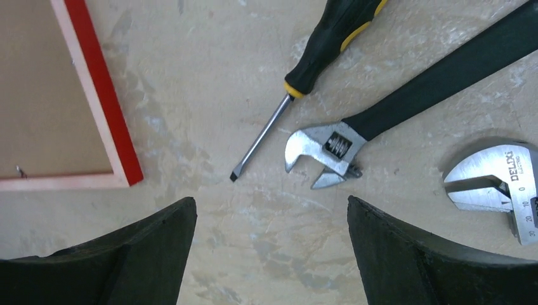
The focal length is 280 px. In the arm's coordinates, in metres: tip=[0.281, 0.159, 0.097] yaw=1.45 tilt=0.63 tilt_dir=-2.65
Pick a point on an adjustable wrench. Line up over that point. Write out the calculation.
Adjustable wrench: pixel (331, 142)
Going straight down, the gripper lands at: (310, 161)
Offset right in the picture ≈ 0.018 m
Offset up in the picture ≈ 0.019 m
Picture right, in the arm's axes = (cos(yaw), sin(yaw)) = (cos(1.45), sin(1.45)) = (0.121, 0.993)
Picture up, in the arm's axes = (-sin(yaw), cos(yaw)) = (-0.993, 0.121)
Move = offset right × picture right + offset up × picture up = 0.018 × (0.121, 0.993) + 0.019 × (-0.993, 0.121) = (-0.017, 0.020) m
Target = tip + move = (0.281, 0.159) + (-0.017, 0.020) = (0.264, 0.179) m
Distance to move = √((-0.017)² + 0.020²) = 0.026 m
Lined up to begin with (within 0.02 m)? 0.026 ≥ 0.02, so no
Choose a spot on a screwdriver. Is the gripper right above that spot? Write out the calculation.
Screwdriver: pixel (348, 15)
Going straight down, the gripper lands at: (310, 161)
Offset right in the picture ≈ 0.026 m
Offset up in the picture ≈ 0.099 m
Picture right, in the arm's axes = (cos(yaw), sin(yaw)) = (cos(1.45), sin(1.45)) = (0.121, 0.993)
Picture up, in the arm's axes = (-sin(yaw), cos(yaw)) = (-0.993, 0.121)
Move = offset right × picture right + offset up × picture up = 0.026 × (0.121, 0.993) + 0.099 × (-0.993, 0.121) = (-0.095, 0.038) m
Target = tip + move = (0.281, 0.159) + (-0.095, 0.038) = (0.186, 0.197) m
Distance to move = √((-0.095)² + 0.038²) = 0.102 m
Lined up (within 0.02 m)? 0.102 ≥ 0.02, so no
